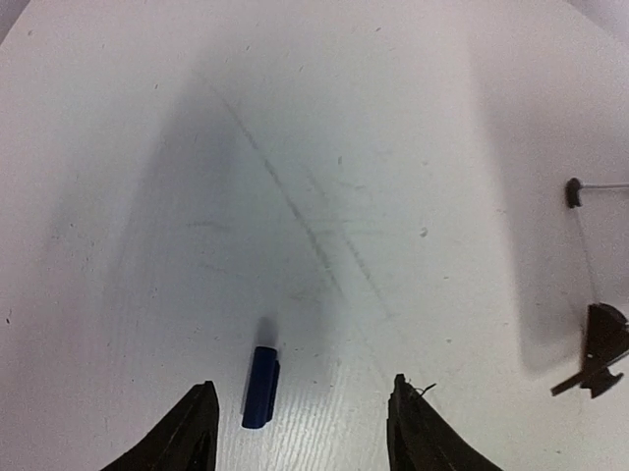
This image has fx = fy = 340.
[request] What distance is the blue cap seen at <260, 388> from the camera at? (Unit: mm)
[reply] 149 millimetres.
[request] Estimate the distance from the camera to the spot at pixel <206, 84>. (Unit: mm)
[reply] 182 millimetres.
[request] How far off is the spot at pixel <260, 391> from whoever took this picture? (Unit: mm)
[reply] 149 millimetres.
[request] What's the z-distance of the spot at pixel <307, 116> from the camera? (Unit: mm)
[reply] 187 millimetres.
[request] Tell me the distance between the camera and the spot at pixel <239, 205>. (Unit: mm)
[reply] 171 millimetres.
